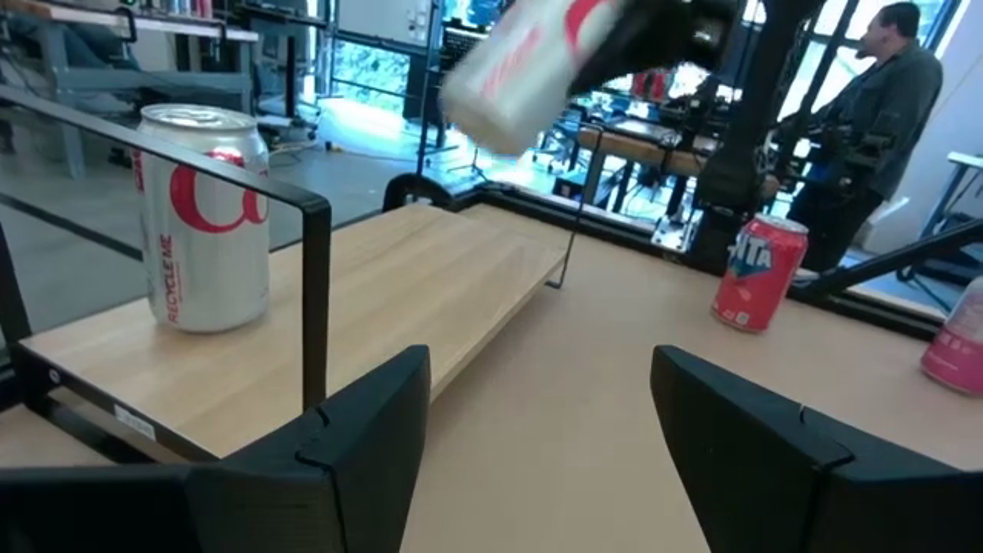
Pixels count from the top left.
How long is the red can at pixel (773, 238), as best you can tell?
1) 123 millimetres
2) 263 millimetres
1

What depth would a depth sensor at the camera report for the red can at pixel (773, 238)?
1) 511 millimetres
2) 288 millimetres
1

If you measured straight from the black frame rail at pixel (42, 375) to the red can at pixel (773, 238) with a ruler, what would you get?
1) 198 millimetres
2) 286 millimetres
3) 413 millimetres
4) 596 millimetres
4

